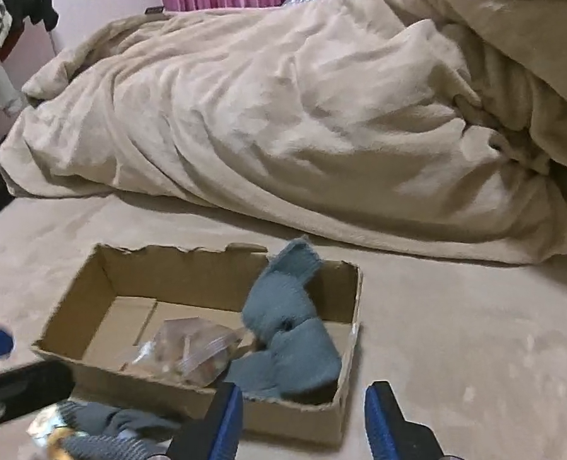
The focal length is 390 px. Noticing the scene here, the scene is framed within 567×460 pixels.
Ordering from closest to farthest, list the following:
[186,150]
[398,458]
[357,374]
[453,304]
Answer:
[398,458] < [357,374] < [453,304] < [186,150]

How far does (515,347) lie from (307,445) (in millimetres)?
200

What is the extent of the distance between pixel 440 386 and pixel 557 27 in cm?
31.2

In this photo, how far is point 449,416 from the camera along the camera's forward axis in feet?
0.81

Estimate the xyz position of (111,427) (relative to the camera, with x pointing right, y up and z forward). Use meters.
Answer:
(-0.125, -0.135, 0.230)

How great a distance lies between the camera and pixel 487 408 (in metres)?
0.24

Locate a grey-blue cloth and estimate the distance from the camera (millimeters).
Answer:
[286, 337], 254 millimeters

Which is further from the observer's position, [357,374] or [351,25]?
[351,25]

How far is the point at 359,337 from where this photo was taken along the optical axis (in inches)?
12.53

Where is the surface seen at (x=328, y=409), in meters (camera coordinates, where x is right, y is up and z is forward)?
(0.025, -0.102, 0.202)

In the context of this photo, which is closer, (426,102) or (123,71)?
(426,102)

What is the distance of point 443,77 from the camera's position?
33.1cm

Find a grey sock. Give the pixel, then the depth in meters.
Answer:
(114, 438), 0.221 meters

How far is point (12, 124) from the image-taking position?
1504 mm

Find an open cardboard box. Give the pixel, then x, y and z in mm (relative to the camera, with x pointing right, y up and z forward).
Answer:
(283, 419), at (-1, -118, 222)

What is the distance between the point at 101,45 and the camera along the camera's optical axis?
2.142ft

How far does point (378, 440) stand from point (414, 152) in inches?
11.65

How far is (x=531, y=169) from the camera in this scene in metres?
0.37

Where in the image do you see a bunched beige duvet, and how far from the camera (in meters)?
[404, 105], 0.333 meters

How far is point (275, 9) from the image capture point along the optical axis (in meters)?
0.68

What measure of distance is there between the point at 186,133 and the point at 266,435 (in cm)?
35.3
